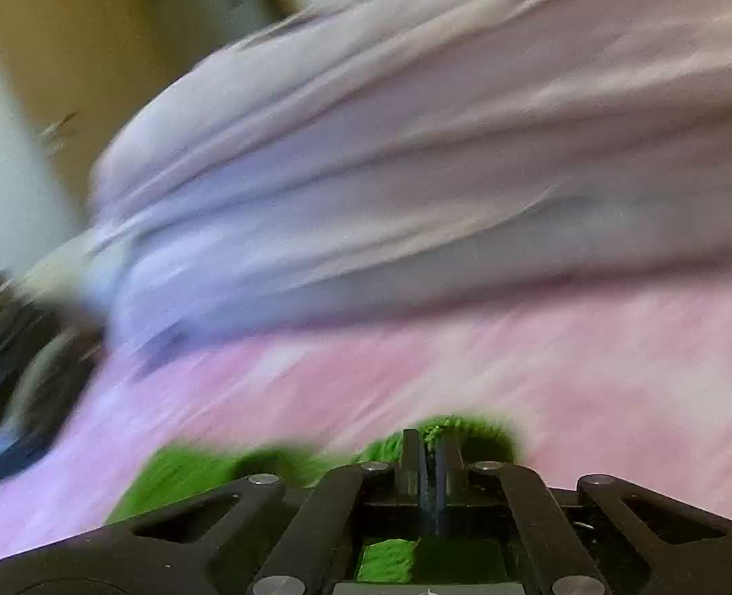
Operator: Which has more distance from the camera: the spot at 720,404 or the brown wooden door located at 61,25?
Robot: brown wooden door located at 61,25
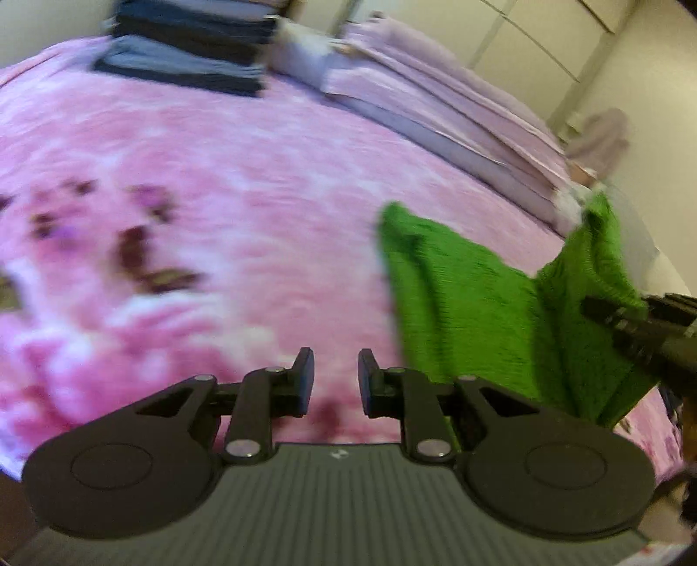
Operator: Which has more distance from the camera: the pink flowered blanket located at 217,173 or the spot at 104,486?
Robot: pink flowered blanket located at 217,173
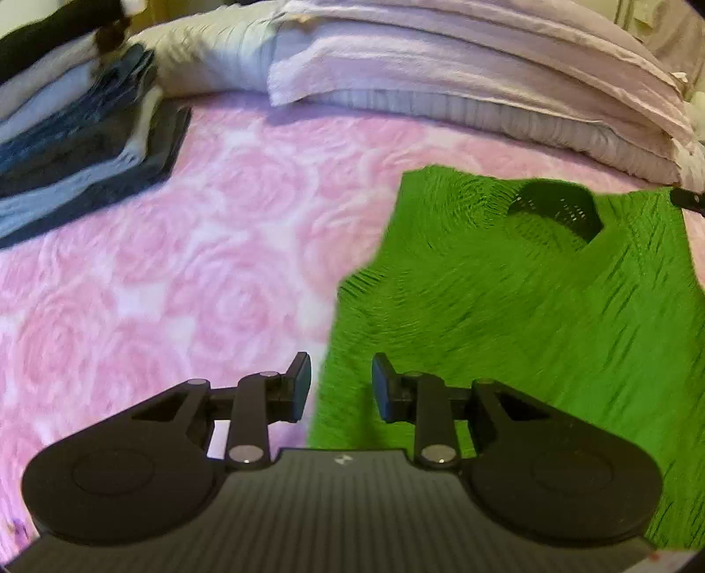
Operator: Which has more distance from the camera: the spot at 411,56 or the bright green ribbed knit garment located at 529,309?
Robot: spot at 411,56
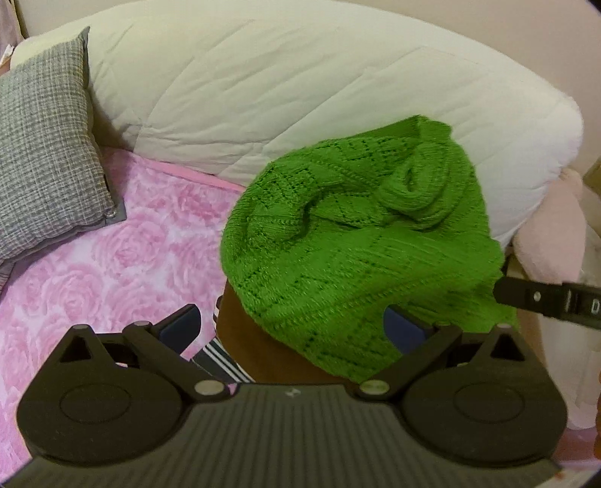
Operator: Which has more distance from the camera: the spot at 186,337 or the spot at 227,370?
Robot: spot at 227,370
